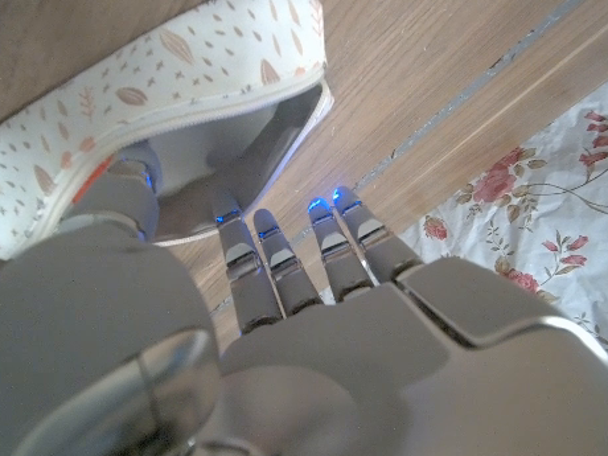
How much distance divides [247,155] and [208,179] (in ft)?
0.09

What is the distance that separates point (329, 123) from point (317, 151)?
2.6 cm

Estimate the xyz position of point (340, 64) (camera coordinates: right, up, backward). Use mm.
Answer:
(23, 97, -195)

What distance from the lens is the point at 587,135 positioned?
430 mm

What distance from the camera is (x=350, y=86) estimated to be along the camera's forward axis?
215mm

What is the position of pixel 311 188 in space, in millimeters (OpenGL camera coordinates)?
(7, 36, -295)

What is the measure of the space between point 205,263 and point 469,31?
298mm

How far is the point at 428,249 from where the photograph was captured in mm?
530

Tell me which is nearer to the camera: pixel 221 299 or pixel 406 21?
pixel 406 21

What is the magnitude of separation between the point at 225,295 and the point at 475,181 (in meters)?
0.44

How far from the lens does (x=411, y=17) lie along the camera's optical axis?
0.634 feet

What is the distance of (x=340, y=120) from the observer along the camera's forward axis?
237 millimetres

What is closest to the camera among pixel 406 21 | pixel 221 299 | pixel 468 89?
pixel 406 21

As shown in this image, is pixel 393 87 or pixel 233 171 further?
pixel 393 87

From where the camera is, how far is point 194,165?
16.1 centimetres

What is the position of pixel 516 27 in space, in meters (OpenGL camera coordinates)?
(0.172, 0.150, -0.247)

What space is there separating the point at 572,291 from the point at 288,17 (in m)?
0.48

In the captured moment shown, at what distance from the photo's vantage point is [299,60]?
0.415 feet

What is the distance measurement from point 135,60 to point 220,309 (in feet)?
1.21

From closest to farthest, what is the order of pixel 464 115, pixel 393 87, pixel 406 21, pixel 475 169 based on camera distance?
pixel 406 21, pixel 393 87, pixel 464 115, pixel 475 169

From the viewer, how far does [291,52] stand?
0.411ft

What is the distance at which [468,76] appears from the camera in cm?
26.8
